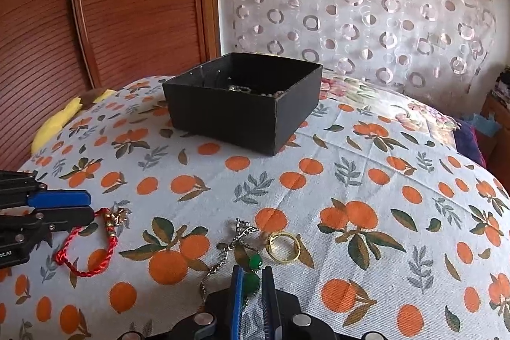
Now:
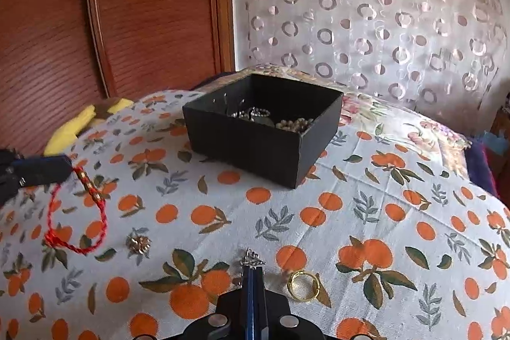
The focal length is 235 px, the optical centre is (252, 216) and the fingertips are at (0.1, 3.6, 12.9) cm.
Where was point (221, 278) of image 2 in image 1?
[199, 242]
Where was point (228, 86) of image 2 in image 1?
[207, 63]
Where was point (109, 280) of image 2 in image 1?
[90, 254]
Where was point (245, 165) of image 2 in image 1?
[224, 136]
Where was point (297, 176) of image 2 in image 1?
[276, 143]
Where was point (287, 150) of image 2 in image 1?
[263, 116]
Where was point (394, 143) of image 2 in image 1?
[377, 115]
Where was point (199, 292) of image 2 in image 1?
[178, 257]
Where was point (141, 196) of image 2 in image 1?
[123, 172]
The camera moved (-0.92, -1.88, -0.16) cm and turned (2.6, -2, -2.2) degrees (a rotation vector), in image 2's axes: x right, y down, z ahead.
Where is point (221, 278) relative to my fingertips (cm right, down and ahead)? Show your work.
In image 1: (199, 242)
Lens distortion: small
With the camera's turn undone = (199, 242) rotated by (-2.6, 2, 2.2) degrees = (206, 251)
Parallax in y = 251 - 278 = -27 px
Pixels from centre = 251 - 216 = 35 px
Depth = (focal length · move down - pixels from centre · move ahead) / parallax = (235 · (-1.88) - 35 · (-0.16)) / (-27) = (-441.8 - (-5.6)) / (-27) = -436.2 / (-27) = 16.2 cm
Right of the camera ≈ -2.2 cm
Down from the camera ≈ 4.4 cm
Offset = (right, down, depth) - fingertips = (-2.2, 4.4, 16.2) - (0.1, 3.6, 12.9) = (-2.3, 0.8, 3.3) cm
Between the fingers? no
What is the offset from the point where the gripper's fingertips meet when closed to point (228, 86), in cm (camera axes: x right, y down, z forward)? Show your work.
In image 1: (207, 63)
Lens distortion: too large to triangulate
Depth by eye ≈ 24.5 cm
Right of the camera ≈ -2.8 cm
Down from the camera ≈ -15.3 cm
Offset = (right, down, depth) - fingertips = (-2.8, -15.3, 24.5) - (0.1, 3.6, 12.9) = (-2.9, -18.9, 11.6) cm
Between the fingers? no
